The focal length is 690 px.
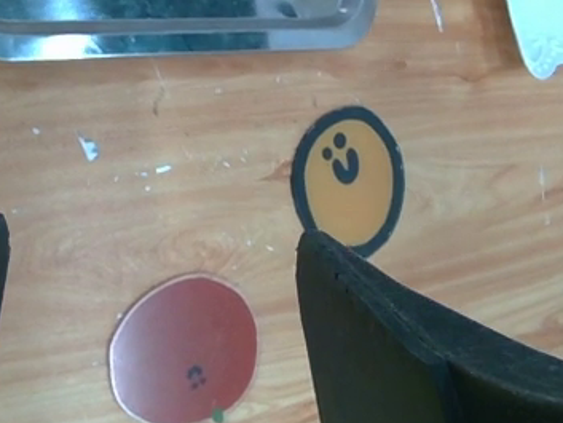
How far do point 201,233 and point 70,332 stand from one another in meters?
0.087

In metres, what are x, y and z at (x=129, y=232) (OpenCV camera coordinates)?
(-0.078, 0.011, 0.350)

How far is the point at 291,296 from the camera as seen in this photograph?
1.334ft

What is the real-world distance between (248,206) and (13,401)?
0.522 ft

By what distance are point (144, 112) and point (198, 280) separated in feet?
0.309

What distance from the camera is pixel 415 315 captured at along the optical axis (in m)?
0.101

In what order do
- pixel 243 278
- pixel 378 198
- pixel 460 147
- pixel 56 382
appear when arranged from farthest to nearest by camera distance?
pixel 460 147
pixel 378 198
pixel 243 278
pixel 56 382

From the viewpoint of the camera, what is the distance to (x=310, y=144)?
409mm

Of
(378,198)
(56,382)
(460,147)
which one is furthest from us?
(460,147)

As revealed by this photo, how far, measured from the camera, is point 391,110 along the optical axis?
444 mm

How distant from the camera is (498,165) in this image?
0.497 meters

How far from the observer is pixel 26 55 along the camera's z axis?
30.5 cm

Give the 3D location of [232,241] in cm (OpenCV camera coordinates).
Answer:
(-2.8, 1.6, 38.4)

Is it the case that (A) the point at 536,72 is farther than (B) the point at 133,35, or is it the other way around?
(A) the point at 536,72

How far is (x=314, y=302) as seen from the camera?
135 millimetres

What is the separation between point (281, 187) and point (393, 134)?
89mm

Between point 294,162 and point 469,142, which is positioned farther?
point 469,142

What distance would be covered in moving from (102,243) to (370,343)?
0.852ft

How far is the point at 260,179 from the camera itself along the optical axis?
392 mm

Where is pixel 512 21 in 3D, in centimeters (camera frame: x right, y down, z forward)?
(14.7, -12.4, 47.0)

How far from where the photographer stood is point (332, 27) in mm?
406

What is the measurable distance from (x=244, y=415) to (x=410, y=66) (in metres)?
0.236
